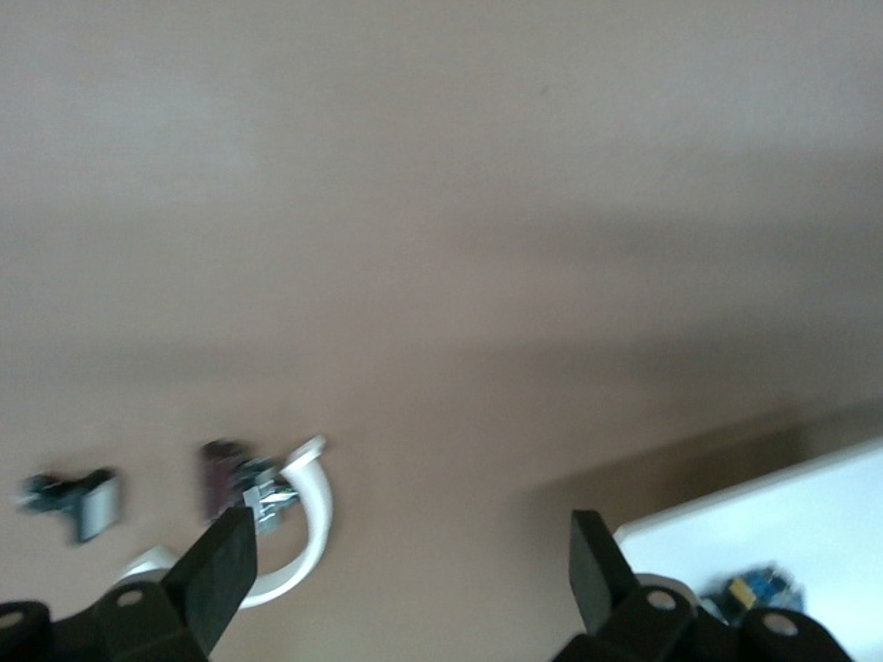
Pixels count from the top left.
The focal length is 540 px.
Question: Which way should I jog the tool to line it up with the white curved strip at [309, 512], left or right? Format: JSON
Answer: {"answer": "left"}

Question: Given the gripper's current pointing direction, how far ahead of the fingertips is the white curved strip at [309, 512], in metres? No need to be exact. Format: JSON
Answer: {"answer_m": 0.27}

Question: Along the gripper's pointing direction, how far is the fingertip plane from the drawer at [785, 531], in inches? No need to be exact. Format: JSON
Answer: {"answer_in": 8}

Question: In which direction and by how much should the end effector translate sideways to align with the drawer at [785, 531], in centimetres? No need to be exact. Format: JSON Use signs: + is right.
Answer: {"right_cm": 26}

